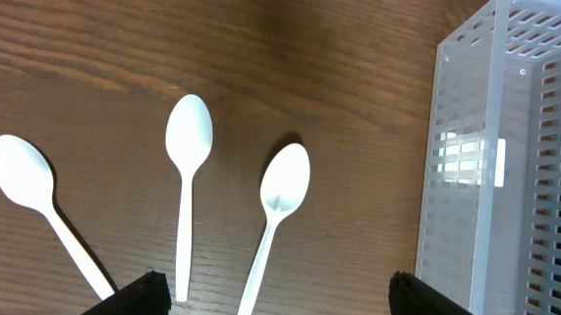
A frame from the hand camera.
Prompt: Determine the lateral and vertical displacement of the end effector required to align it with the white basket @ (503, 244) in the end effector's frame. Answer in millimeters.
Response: Right 217 millimeters / down 117 millimeters

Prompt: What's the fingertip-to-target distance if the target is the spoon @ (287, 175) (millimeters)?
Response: About 173 millimeters

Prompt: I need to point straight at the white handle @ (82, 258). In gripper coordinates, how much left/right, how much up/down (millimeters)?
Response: Left 153 millimeters / down 96 millimeters

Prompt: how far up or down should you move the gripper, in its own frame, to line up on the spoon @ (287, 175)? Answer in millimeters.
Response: Down 42 millimeters

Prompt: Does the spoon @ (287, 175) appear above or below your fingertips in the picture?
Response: Above

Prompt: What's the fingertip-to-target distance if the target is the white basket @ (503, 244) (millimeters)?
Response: About 300 millimeters

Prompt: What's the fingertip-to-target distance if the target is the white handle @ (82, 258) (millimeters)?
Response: About 220 millimeters

